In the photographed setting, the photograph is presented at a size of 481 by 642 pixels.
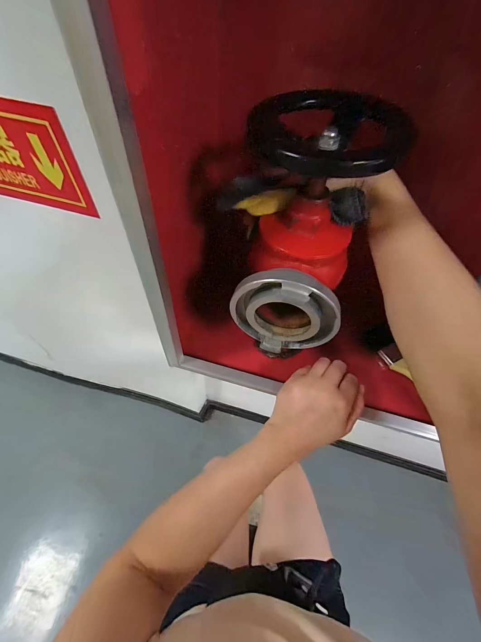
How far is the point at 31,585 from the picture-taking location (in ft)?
2.839

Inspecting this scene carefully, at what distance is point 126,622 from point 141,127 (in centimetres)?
45.0

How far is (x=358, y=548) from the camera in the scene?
480mm

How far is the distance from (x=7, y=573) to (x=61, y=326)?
0.769 metres

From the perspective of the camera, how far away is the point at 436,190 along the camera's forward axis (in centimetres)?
37.3

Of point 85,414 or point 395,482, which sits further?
point 85,414

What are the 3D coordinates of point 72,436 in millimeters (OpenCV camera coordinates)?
(-641, 439, 1051)

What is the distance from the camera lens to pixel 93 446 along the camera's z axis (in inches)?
43.18

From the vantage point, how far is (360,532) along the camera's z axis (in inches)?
19.14

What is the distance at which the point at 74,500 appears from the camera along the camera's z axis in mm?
1015

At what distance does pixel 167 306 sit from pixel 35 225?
33.38 inches

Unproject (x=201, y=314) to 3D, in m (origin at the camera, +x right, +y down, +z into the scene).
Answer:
(-0.057, -0.009, 0.403)

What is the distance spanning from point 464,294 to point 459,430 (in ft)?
0.352

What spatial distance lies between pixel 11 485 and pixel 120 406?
15.89 inches

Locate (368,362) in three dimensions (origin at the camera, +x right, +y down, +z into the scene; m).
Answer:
(0.197, 0.064, 0.424)

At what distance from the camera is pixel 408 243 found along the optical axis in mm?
239

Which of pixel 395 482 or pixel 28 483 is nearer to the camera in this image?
pixel 395 482

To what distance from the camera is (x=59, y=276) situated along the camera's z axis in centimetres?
94.9

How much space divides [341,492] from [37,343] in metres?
1.025

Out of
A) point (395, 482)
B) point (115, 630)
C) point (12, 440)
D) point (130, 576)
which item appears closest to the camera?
point (115, 630)

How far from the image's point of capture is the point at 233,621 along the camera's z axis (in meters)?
0.251

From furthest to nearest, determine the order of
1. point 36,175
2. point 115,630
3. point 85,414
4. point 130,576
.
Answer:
point 85,414 → point 36,175 → point 130,576 → point 115,630

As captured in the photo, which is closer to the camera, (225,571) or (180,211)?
(180,211)
